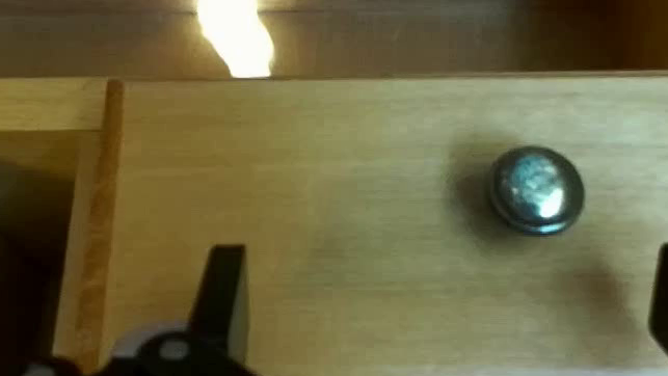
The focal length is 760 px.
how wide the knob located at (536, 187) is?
2.1 cm

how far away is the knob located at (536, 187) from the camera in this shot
17.2 cm

